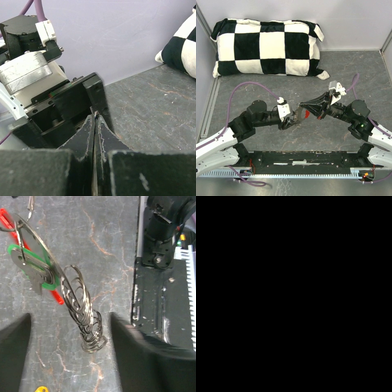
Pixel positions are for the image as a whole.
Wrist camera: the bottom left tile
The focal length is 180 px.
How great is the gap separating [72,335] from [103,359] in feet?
0.239

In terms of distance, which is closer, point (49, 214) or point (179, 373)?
point (179, 373)

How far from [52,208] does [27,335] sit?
480mm

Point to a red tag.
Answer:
(59, 296)

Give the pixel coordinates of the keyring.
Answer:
(86, 319)

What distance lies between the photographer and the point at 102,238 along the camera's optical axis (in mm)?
465

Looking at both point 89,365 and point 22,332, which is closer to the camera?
point 22,332

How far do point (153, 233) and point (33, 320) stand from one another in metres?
0.338

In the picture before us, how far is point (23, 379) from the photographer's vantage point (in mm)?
303

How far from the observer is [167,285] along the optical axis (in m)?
0.410

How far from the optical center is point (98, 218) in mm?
496

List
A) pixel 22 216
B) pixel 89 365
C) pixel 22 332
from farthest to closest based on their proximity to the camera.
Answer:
pixel 22 216
pixel 89 365
pixel 22 332

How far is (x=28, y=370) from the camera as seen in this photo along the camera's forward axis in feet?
1.021

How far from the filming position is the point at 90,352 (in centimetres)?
33.5

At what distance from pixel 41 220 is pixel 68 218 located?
0.256 feet

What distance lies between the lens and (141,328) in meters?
0.365

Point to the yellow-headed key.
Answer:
(41,389)

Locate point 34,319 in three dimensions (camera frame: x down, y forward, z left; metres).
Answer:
(0.054, 0.354, 0.132)

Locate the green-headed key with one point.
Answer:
(50, 278)

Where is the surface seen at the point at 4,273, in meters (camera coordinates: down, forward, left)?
(-0.050, 0.398, 0.225)

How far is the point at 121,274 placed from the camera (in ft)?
1.377
